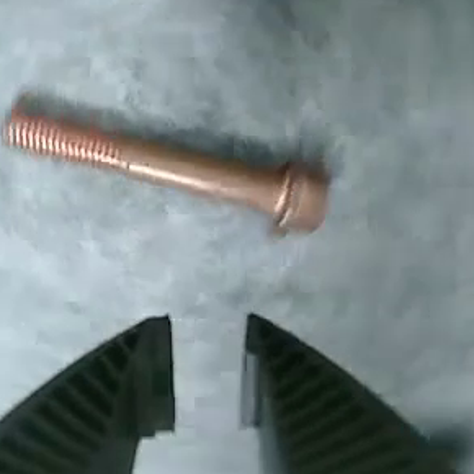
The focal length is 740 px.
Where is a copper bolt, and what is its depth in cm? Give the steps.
Pixel: (288, 193)
Edge pixels: (3, 139), (325, 205)
Size in the image = sqrt((325 - 3)^2 + (205 - 139)^2) = 329 px
Real size ≈ 7.9 cm
Distance = focal length * real size / size in the image = 740 * 7.9 / 329 = 17.8 cm
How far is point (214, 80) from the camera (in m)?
0.170
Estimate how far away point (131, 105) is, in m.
0.172
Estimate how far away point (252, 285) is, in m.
0.193
